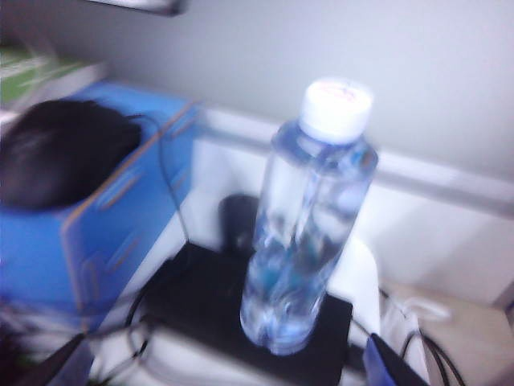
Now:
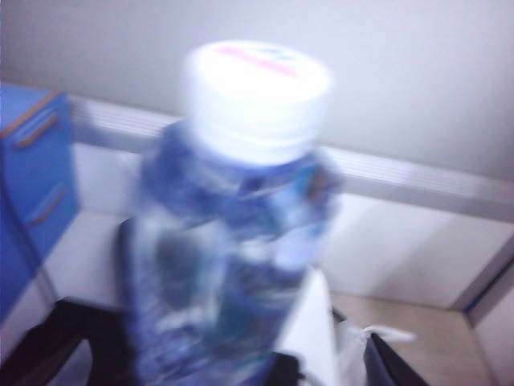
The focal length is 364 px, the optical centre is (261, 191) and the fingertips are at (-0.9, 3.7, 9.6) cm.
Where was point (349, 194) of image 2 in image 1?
[402, 191]
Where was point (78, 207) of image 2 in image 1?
[192, 185]
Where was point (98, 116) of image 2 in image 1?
[214, 121]
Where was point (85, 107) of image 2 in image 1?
[205, 115]
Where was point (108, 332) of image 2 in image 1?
[218, 265]
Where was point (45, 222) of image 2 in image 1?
[177, 190]
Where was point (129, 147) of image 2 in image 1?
[234, 144]
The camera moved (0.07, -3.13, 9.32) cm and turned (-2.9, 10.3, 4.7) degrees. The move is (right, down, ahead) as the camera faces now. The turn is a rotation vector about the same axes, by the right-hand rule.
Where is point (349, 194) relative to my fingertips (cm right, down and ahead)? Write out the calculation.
In image 1: (402, 191)
Lens distortion: small
Without the rotation = (402, 191) rotated by (2.9, -10.3, -4.7) degrees = (330, 165)
Parallax in y = 165 − 194 = -29 px
Pixels from centre = 165 − 191 = -26 px
Depth = (focal length × move down − pixels from centre × move ahead) ÷ parallax = (364 × (-3.13) − (-26) × 9.32) ÷ (-29) = (-1139.32 − (-242.32)) ÷ (-29) = -897 ÷ (-29) = 30.9 cm
Right of the camera = (x − centre x) × depth ÷ focal length = (349 − 261) × 30.9 ÷ 364 = 7.5 cm
Down from the camera = (y − centre y) × depth ÷ focal length = (194 − 191) × 30.9 ÷ 364 = 0.3 cm
Offset = (right, down, depth) − fingertips = (7.5, 0.3, 30.9) − (-0.9, 3.7, 9.6) = (8.4, -3.4, 21.3) cm
Would closing now pinch that exact spot? no
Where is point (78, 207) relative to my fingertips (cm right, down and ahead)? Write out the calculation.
In image 1: (192, 185)
Lens distortion: small
Without the rotation = (192, 185) rotated by (2.9, -10.3, -4.7) degrees = (120, 174)
Parallax in x = 120 − 78 = 42 px
Pixels from centre = 120 − 261 = -141 px
Depth = (focal length × move right − pixels from centre × move ahead) ÷ parallax = (364 × 0.07 − (-141) × 9.32) ÷ 42 = (25.48 − (-1314.12)) ÷ 42 = 1339.6 ÷ 42 = 31.9 cm
Right of the camera ≈ -15.9 cm
Down from the camera ≈ 1.3 cm
Offset = (right, down, depth) − fingertips = (-15.9, 1.3, 31.9) − (-0.9, 3.7, 9.6) = (-15.0, -2.4, 22.3) cm
Would closing now pinch that exact spot? no
